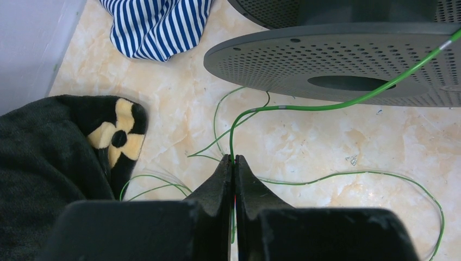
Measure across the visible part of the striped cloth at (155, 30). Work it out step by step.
True size ≈ 11.9 cm
Endpoints: (111, 30), (203, 30)
Apparent size = 203 - 111 = 92 px
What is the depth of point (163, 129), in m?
0.321
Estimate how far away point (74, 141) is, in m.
0.315
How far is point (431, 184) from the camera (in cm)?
23.1
